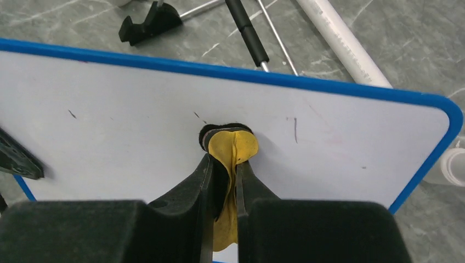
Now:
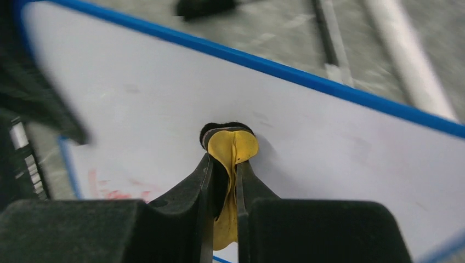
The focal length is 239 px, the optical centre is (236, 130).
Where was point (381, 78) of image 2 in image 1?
[324, 65]
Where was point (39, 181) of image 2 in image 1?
hidden
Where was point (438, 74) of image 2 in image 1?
[373, 52]
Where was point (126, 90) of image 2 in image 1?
[79, 119]
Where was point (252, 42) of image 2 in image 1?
[203, 53]
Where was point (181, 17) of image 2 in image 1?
[128, 42]
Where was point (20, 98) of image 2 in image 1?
out of view
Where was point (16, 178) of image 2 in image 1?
out of view
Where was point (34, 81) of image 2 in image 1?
out of view
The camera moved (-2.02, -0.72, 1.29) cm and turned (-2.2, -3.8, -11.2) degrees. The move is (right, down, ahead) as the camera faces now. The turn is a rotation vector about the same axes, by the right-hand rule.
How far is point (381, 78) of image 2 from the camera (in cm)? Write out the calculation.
Same point in image 1: (324, 65)
Lens distortion: small
Without the rotation = (324, 65) rotated by (2.2, 3.8, 11.2) degrees = (356, 74)
Shift in x = 356 - 381 = -25 px
Pixels from centre = 356 - 236 = 120 px
Depth = (focal length · move right - pixels from centre · move ahead) / shift = (239 · (-2.02) - 120 · 1.29) / (-25) = (-482.78 - 154.8) / (-25) = -637.58 / (-25) = 25.5 cm
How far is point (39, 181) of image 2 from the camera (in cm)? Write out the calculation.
Same point in image 1: hidden, so can't triangulate
Depth by eye ≈ 28.3 cm
